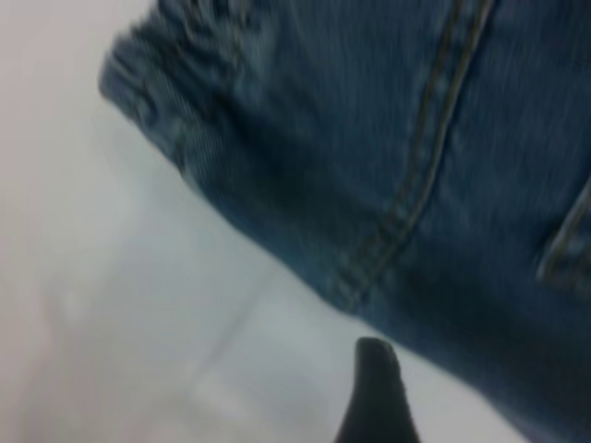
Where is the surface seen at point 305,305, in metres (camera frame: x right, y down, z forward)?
(0.007, 0.037, 0.261)

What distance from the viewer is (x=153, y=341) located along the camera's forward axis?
30.6cm

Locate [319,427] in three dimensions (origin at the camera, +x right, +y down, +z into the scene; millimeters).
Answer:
(14, 98, 275)

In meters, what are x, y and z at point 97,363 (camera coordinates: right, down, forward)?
(-0.113, 0.080, 0.330)

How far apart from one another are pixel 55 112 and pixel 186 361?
0.148 m

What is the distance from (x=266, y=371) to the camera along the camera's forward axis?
278 mm

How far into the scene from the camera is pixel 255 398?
28.6 centimetres

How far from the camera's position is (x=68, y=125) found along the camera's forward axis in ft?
0.963

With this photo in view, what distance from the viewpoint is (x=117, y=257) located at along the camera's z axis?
0.989 feet

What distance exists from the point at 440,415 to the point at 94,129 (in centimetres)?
21.4

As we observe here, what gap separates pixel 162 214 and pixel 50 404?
0.547 feet

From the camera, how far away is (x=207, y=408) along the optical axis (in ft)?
0.990

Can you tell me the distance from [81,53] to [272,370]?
0.183 metres

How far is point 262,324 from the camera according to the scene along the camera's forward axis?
0.273m

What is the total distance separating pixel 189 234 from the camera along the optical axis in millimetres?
278

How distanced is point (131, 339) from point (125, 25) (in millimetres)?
164

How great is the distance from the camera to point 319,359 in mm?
265

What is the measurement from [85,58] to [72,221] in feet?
0.288
